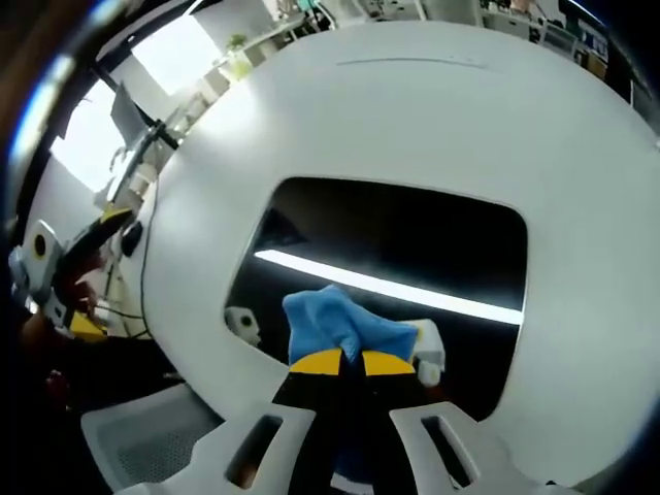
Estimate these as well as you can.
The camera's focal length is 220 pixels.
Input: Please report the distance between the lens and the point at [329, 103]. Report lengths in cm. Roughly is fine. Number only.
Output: 26
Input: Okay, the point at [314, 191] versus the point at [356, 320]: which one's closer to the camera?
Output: point at [356, 320]
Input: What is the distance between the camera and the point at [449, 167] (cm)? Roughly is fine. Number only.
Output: 16
